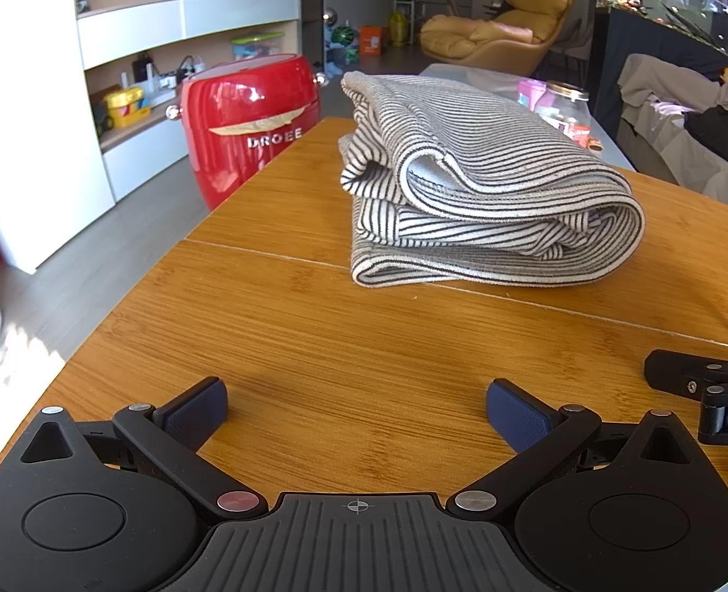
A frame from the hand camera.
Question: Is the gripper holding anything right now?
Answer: No, its jaws are open and empty.

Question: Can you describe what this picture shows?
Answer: An open black gripper faces a folded black-and-white striped cloth item on a wooden table, with a red barrel-shaped object, white cabinets and a tan chair in the room behind.

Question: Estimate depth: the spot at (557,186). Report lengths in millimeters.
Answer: Close to 185 millimeters.

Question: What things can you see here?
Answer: A folded striped cloth item, a wooden table, a red barrel-shaped object, white cabinets, a tan chair, a clear jar and a black gripper.

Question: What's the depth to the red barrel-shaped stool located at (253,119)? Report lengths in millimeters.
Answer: Roughly 592 millimeters from the viewpoint.

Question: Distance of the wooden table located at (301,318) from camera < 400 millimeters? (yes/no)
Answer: Yes.

